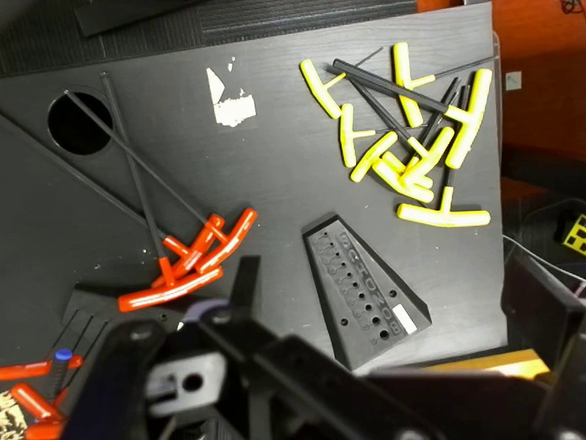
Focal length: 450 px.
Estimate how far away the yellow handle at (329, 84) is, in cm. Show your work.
True size ≈ 4.0 cm
Edges: (312, 93), (340, 79)
Size in pixels = √((340 − 312)² + (93 − 79)²) = 31 px
Distance from the camera = focal length × true size ÷ size in pixels = 450 × 4.0 ÷ 31 = 58.1 cm
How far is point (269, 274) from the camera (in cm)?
61.8
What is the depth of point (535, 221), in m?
1.574
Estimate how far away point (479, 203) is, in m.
0.635
